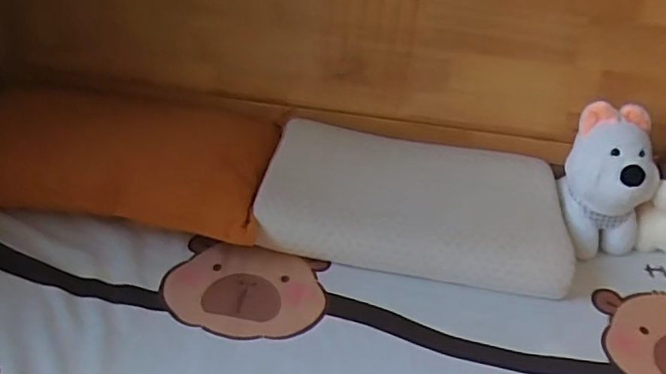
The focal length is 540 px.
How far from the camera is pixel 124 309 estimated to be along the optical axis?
0.685 m

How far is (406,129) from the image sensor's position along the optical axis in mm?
951

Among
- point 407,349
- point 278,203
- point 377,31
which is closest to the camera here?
point 407,349

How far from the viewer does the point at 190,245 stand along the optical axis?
2.638ft

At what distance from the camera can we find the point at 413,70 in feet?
2.895

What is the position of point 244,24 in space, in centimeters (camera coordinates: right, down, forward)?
(-14.4, -26.5, 88.0)

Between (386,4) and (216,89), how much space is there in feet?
1.063

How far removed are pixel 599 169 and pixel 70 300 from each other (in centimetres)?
75.6

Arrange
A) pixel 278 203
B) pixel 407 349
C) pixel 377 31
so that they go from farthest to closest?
pixel 377 31, pixel 278 203, pixel 407 349

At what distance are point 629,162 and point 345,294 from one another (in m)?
0.454

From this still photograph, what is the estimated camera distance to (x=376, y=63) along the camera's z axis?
2.899ft

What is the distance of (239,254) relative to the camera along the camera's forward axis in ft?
2.568

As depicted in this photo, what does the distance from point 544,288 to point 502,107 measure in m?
0.311

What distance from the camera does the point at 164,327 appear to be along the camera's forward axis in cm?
66.9

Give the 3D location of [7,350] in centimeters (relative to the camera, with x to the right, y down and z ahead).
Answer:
(-37.3, 18.8, 62.1)

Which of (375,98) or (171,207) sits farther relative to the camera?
(375,98)

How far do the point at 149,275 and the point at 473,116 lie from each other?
0.576 m

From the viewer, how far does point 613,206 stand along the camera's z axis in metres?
0.810

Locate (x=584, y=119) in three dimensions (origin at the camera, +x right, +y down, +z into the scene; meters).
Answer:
(0.376, -0.101, 0.808)

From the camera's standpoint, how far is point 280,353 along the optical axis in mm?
659

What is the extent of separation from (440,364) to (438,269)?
0.142 metres
